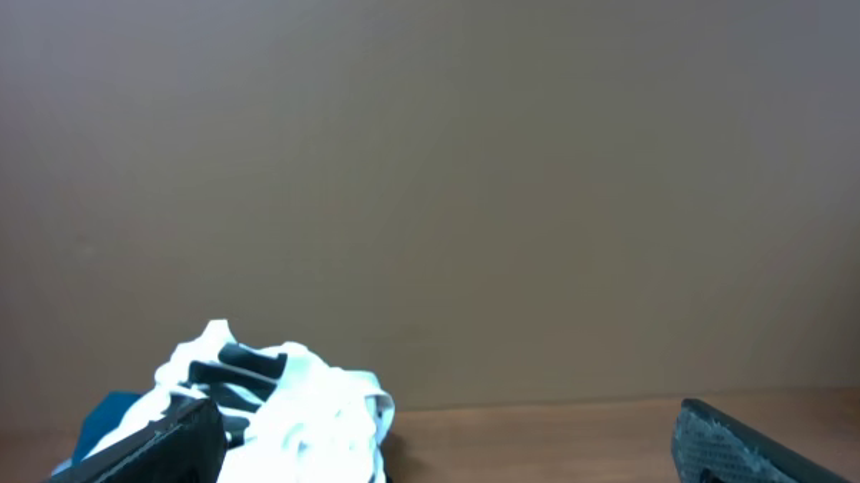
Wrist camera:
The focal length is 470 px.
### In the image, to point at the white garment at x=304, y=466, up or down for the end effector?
Down, in the camera frame.

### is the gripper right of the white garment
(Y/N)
Y

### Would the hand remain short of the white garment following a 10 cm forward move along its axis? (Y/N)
Y

